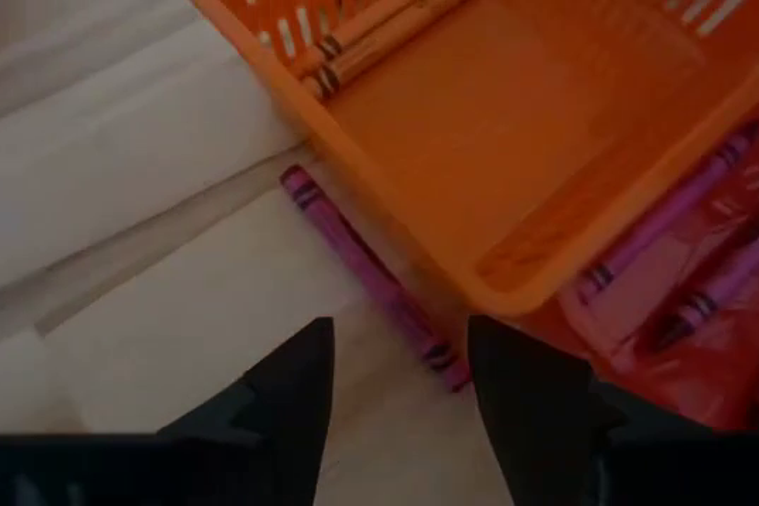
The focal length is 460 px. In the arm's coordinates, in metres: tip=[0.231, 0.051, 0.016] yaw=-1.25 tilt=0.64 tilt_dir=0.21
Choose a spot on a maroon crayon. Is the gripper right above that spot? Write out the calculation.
Maroon crayon: pixel (369, 280)
Spot straight below the gripper: (392, 345)
Offset right in the picture: about -0.007 m
Offset up in the picture: about 0.018 m
Picture right, in the arm's axes = (cos(yaw), sin(yaw)) = (cos(-1.25), sin(-1.25)) = (0.315, -0.949)
Picture up, in the arm's axes = (-sin(yaw), cos(yaw)) = (0.949, 0.315)
Move = offset right * picture right + offset up * picture up = -0.007 * (0.315, -0.949) + 0.018 * (0.949, 0.315) = (0.015, 0.012) m
Target = tip + move = (0.231, 0.051) + (0.015, 0.012) = (0.246, 0.063) m
Distance to move = sqrt(0.015^2 + 0.012^2) = 0.019 m
Lined up (within 0.02 m)? 0.019 < 0.02, so yes
